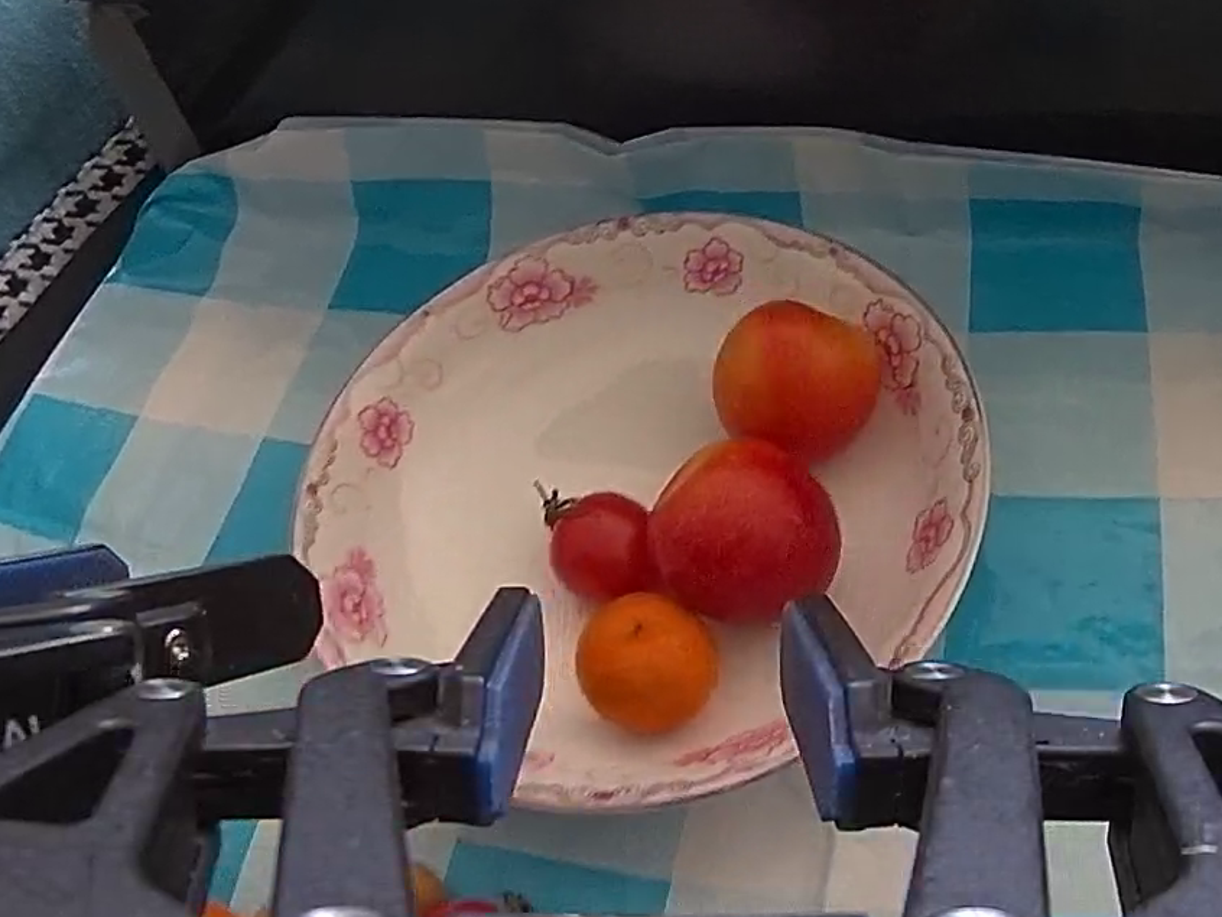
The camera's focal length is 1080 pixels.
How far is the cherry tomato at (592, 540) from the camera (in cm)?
28.1
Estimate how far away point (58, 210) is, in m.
0.407
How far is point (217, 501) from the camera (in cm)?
33.6
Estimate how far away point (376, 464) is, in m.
0.307
